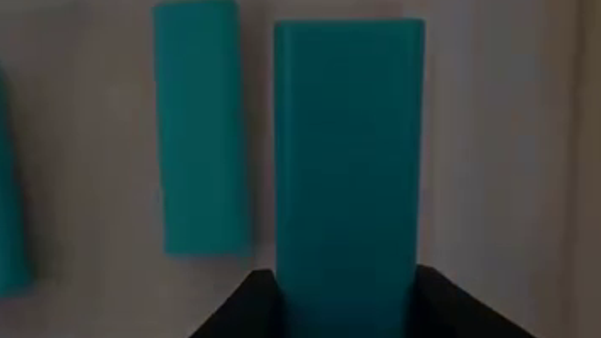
The distance from the camera to the cyan block seen at (344, 196) comes out to 8.9 cm.
Between point (315, 119) and the cyan block seen at (344, 196), the distance is 1.3 cm.
Point (315, 119) is at a depth of 8.8 cm.
